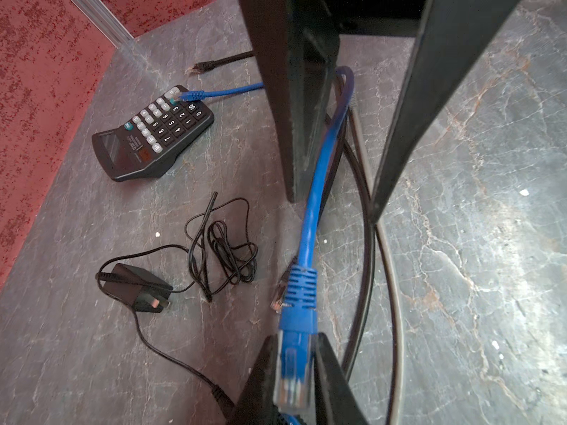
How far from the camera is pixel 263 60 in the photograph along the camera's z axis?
81 millimetres

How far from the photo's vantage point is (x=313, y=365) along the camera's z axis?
3.25 inches

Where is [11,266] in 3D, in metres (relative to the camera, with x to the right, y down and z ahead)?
(-0.417, 0.078, 0.391)

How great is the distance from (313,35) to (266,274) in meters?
0.175

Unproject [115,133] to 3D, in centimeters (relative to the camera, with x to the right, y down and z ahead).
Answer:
(-23.9, -10.5, 35.5)

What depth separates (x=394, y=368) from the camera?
6.15 inches

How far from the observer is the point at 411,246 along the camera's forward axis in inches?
7.06

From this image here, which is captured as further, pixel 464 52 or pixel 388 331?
pixel 388 331

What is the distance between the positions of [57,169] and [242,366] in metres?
0.514

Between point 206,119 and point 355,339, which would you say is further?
point 206,119

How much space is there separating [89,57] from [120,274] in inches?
21.68

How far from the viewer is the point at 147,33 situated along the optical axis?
1.755 feet

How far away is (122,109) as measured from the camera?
44.4 centimetres

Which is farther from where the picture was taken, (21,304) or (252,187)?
(21,304)

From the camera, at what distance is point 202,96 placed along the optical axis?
352 mm

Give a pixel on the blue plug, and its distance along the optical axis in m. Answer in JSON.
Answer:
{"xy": [292, 367], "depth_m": 0.081}

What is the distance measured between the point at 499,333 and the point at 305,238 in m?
0.144

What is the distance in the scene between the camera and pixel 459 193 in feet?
0.590
